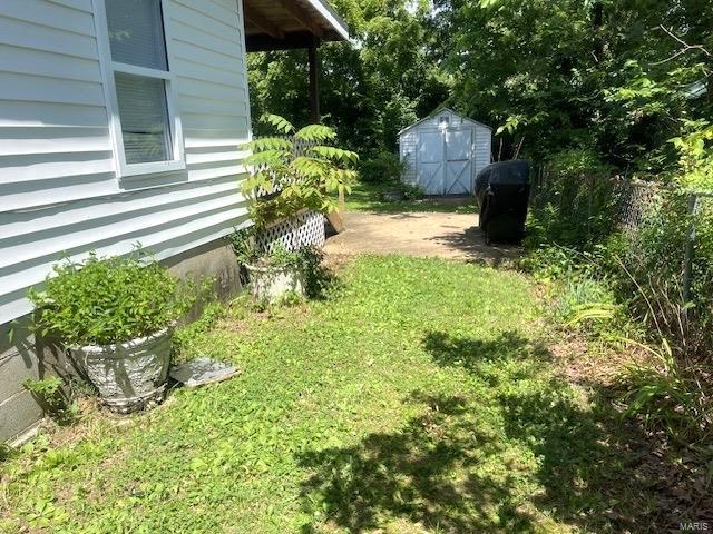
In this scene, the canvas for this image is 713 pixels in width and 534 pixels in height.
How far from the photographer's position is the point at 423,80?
21.5 metres

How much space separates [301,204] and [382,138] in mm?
16549

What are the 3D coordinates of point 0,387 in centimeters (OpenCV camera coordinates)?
(-216, 73, 301)

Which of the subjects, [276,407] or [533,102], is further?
[533,102]

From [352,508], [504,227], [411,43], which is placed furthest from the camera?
[411,43]

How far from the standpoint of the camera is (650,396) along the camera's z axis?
3.21 m

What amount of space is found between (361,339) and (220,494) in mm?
2199

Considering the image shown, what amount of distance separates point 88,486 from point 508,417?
2.61 meters

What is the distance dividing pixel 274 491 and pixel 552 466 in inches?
62.6

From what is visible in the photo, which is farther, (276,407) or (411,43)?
(411,43)

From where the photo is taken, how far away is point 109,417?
3.42m

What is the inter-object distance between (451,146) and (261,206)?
1199 cm

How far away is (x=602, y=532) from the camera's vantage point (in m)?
2.40

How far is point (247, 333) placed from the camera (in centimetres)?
493

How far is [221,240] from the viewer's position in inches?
221

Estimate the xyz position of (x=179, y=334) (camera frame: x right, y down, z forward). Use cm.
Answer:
(-166, 63, 465)

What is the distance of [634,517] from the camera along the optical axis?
97.8 inches

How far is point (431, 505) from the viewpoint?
2.60m

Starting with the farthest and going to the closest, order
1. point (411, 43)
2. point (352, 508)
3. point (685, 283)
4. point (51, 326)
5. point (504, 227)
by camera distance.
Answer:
point (411, 43) → point (504, 227) → point (685, 283) → point (51, 326) → point (352, 508)

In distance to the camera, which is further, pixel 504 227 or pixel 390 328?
pixel 504 227

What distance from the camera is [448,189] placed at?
1703 cm

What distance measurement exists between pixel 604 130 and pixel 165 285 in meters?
7.60

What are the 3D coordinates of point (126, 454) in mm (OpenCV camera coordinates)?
(-1415, 1155, 3047)
